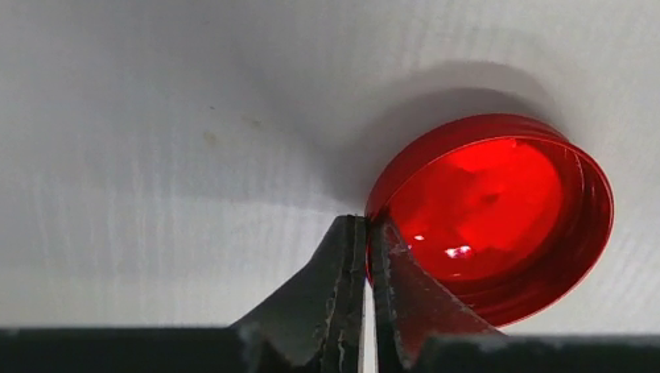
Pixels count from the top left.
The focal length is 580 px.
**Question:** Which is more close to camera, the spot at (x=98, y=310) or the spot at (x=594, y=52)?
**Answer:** the spot at (x=594, y=52)

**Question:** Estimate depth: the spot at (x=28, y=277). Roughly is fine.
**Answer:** about 0.16 m

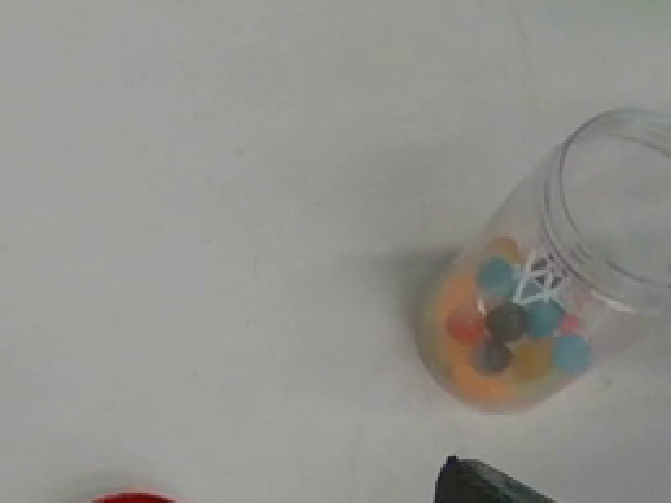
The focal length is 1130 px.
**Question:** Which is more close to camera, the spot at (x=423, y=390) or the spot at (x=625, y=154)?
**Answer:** the spot at (x=625, y=154)

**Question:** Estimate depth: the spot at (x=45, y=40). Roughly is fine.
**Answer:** about 0.48 m

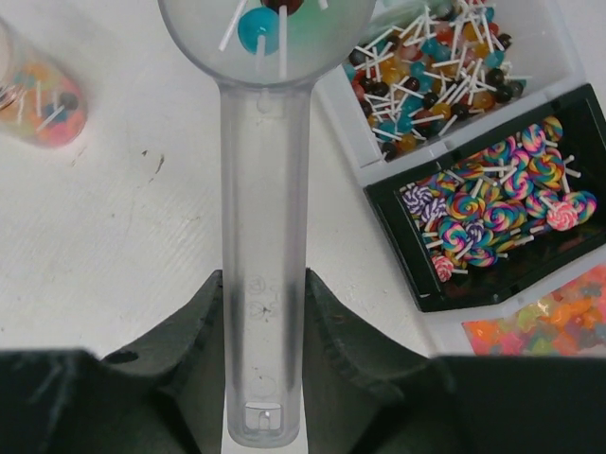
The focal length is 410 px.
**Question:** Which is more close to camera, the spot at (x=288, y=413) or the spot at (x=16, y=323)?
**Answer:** the spot at (x=288, y=413)

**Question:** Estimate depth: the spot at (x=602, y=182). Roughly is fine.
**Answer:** about 0.35 m

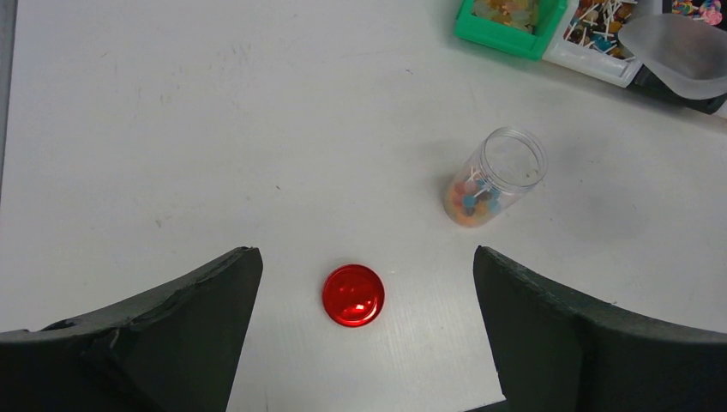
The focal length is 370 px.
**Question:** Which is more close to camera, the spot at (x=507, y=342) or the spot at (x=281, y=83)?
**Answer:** the spot at (x=507, y=342)

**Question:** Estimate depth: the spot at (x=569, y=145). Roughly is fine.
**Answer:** about 0.49 m

